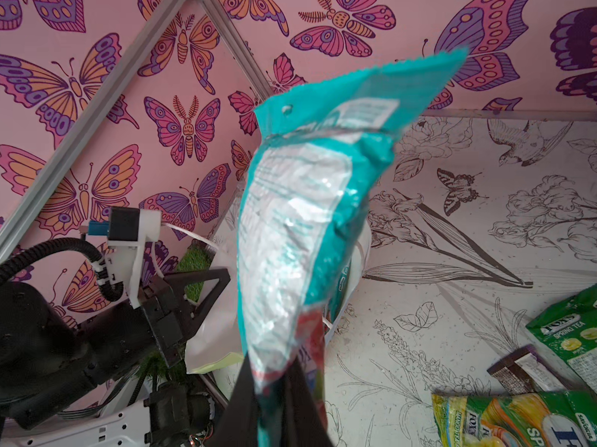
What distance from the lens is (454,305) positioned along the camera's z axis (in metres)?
0.44

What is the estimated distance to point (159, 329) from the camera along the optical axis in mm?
215

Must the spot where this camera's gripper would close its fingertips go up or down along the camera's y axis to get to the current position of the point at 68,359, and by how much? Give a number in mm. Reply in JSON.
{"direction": "down", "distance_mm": 52}

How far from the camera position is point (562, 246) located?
1.372 ft

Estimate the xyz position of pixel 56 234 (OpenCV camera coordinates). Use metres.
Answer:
(-0.510, 0.023, 0.473)

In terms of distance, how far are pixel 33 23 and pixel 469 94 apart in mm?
820

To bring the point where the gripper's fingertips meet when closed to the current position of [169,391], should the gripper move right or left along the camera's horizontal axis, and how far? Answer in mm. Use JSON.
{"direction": "left", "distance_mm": 221}

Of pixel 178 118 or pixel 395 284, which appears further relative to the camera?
pixel 178 118

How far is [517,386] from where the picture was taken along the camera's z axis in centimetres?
36.9

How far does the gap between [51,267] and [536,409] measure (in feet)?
2.73

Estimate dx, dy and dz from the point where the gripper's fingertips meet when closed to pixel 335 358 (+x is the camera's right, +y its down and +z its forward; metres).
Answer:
(0.077, 0.181, 0.380)

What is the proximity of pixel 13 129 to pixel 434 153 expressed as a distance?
798 millimetres

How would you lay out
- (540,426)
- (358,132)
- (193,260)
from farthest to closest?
1. (193,260)
2. (540,426)
3. (358,132)

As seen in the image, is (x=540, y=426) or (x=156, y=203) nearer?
(x=540, y=426)

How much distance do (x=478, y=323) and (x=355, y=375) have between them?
8.05 inches

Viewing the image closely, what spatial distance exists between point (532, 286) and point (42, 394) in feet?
1.91

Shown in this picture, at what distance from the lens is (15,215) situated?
39.9 centimetres

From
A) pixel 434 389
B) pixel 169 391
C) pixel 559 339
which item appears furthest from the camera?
pixel 169 391

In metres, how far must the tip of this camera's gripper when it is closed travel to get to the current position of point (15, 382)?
0.18

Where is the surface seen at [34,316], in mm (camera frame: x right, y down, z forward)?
(-173, 58, 147)

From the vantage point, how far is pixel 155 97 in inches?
21.96

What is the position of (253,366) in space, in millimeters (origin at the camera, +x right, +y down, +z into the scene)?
(-13, 38, 71)

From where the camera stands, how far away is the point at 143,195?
1.955 feet

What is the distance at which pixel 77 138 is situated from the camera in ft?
1.45

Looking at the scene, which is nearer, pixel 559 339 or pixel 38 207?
pixel 559 339

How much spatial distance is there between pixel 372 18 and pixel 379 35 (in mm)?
35

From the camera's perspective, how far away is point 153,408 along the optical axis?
410 millimetres
